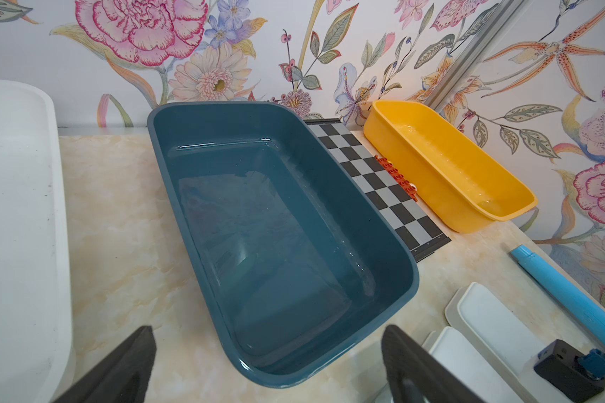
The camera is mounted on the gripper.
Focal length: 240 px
Looking at the image, how far left or right of the fingertips is the dark blue bin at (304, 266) (m)?
Answer: right by 0.047 metres
How much farther forward along the gripper's pointing direction is the dark blue bin than the fingertips (m)?
Answer: 0.187 metres
